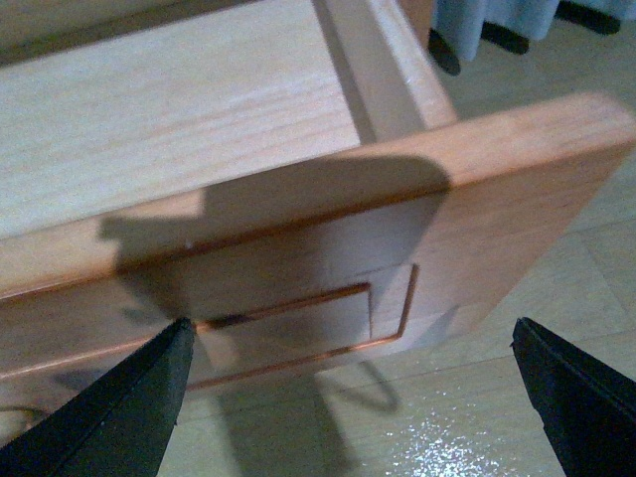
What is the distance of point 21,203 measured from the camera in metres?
0.208

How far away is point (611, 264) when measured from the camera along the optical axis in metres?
0.478

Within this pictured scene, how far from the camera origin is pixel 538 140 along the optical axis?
0.239 feet

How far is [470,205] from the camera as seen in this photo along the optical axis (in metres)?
0.078

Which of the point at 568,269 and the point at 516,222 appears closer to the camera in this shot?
the point at 516,222

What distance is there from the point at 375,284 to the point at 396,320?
0.038 m

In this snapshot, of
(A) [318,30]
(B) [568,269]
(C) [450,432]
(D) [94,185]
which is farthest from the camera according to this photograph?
(B) [568,269]

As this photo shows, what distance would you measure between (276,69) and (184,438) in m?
0.409

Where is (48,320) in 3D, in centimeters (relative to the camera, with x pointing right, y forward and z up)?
(-5.9, 8.5, -1.7)

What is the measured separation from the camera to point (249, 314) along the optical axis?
0.106m

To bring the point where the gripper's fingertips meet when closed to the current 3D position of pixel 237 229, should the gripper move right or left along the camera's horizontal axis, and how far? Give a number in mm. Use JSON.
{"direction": "left", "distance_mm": 23}

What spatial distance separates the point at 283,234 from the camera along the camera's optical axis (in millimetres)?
74

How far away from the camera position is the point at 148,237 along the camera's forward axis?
75mm

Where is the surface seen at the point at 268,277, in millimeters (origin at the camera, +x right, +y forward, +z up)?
(-11, 89, -8)

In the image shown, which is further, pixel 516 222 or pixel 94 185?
pixel 94 185

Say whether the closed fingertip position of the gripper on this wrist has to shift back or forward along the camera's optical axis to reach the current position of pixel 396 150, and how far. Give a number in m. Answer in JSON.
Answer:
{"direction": "back", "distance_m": 0.026}

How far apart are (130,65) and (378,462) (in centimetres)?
42.1

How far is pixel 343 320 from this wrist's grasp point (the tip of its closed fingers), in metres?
0.024

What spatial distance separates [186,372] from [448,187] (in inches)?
2.84

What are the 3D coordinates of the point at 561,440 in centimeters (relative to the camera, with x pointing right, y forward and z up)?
(5.2, 8.4, -4.2)

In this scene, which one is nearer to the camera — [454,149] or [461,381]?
[454,149]

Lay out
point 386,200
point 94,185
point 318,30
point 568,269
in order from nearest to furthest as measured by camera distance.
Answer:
point 386,200
point 94,185
point 318,30
point 568,269

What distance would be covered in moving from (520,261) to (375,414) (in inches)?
14.56

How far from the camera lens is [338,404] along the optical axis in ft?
1.453

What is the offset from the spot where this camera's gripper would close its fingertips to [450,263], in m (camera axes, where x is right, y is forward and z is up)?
(0.026, 0.002, 0.017)

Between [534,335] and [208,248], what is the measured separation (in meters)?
0.076

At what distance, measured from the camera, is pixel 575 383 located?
0.260ft
